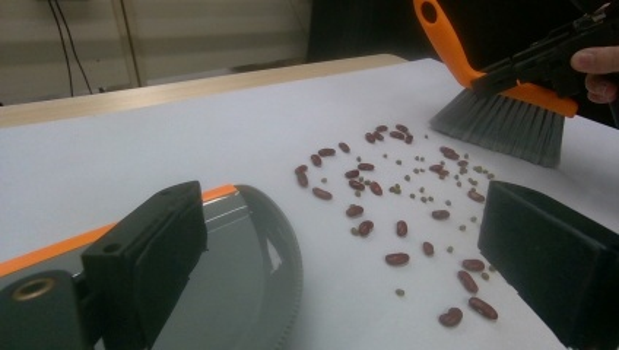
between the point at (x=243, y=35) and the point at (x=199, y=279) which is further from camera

Checking the point at (x=243, y=35) against the point at (x=199, y=279), the farther from the camera turns out to be the point at (x=243, y=35).

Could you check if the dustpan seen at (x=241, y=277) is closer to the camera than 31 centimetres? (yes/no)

Yes.

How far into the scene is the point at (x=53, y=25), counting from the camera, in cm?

Along the camera's viewing axis, the point at (x=53, y=25) is 104.0 centimetres out.

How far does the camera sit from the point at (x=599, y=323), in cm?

Relative to the camera, the point at (x=599, y=323) sits at a depth of 6.1 centimetres.

